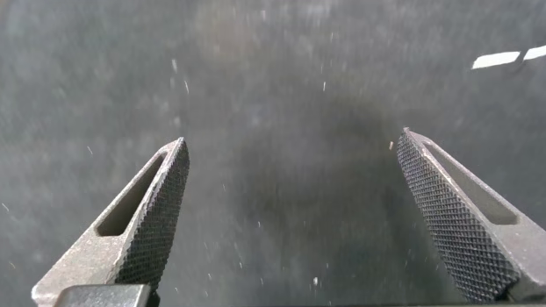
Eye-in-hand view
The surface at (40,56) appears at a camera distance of 27cm.
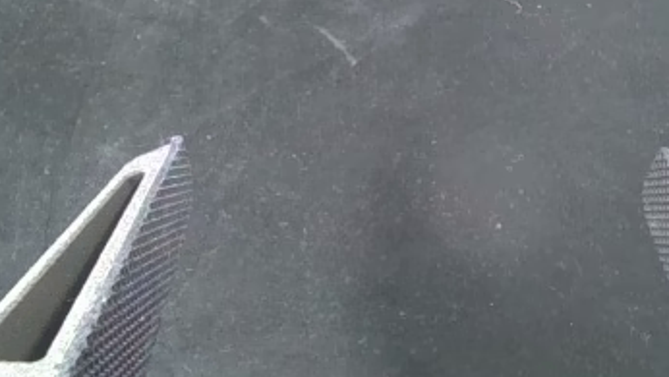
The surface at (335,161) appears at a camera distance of 22cm.
